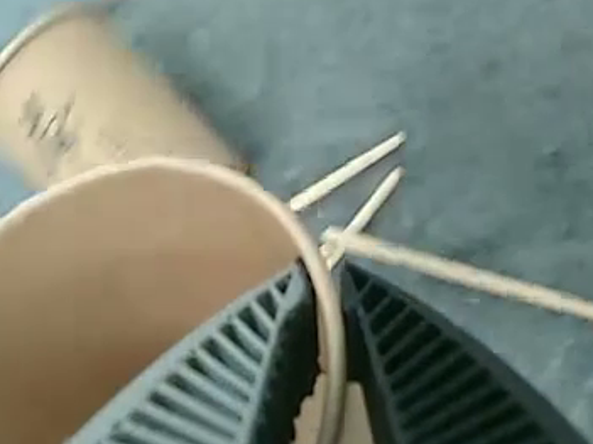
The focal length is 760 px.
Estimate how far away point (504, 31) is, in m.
0.34
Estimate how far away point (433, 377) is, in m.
0.10
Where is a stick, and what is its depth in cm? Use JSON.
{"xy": [362, 245], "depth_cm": 30.9}
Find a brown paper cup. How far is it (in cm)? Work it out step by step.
Position in the image: (66, 105)
Endpoints: (37, 186), (158, 76)
Apparent size = sqrt((158 - 37)^2 + (186 - 76)^2) = 164 px
True size: about 6.1 cm
Depth = focal length * true size / apparent size = 760 * 6.1 / 164 = 28.3 cm
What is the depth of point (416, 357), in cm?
10.9
